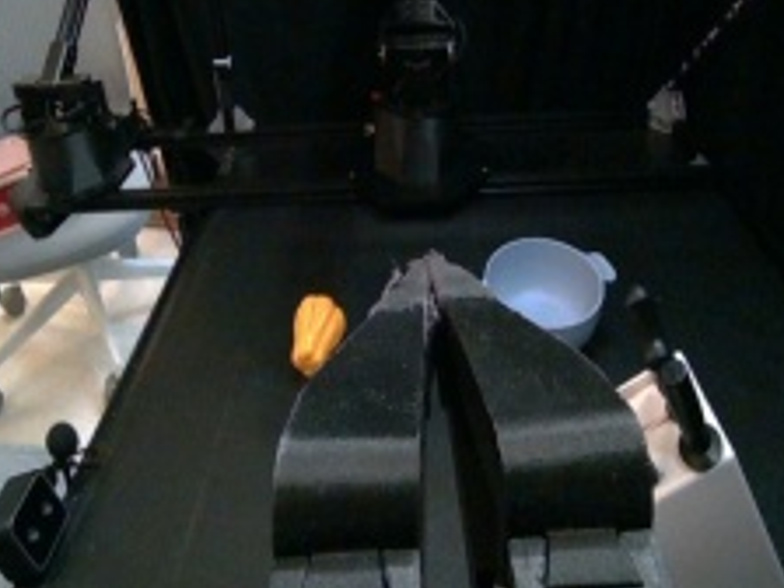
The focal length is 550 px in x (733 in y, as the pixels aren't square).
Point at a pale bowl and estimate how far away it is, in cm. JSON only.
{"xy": [544, 288], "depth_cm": 61.3}
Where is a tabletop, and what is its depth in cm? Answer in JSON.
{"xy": [253, 439], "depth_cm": 49.2}
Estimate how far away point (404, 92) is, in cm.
72.5
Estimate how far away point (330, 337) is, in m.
0.55
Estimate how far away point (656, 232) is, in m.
0.73
